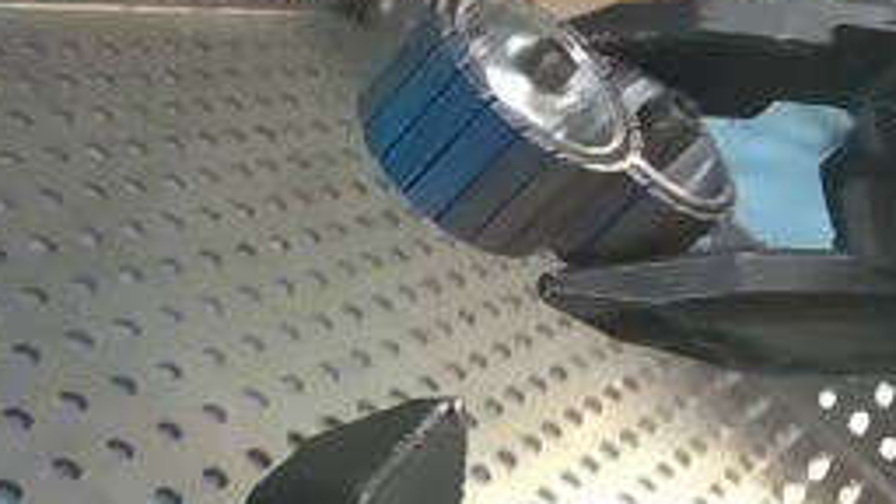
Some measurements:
Determine the physical width of the metal roller seen at [502, 127].
A: 6cm B: 10cm C: 4cm

C: 4cm

